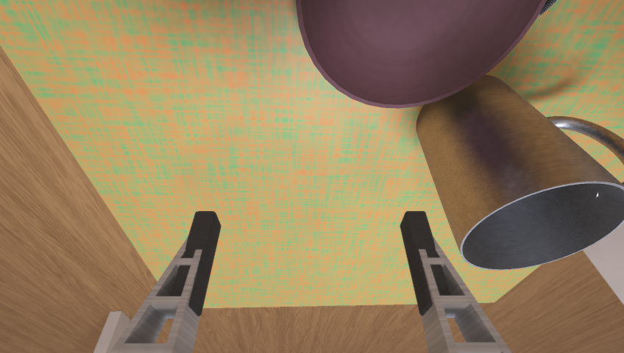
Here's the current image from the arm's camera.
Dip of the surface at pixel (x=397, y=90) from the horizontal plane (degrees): 52
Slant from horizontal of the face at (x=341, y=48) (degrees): 39
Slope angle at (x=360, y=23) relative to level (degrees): 2
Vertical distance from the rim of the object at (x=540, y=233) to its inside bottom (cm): 11.8
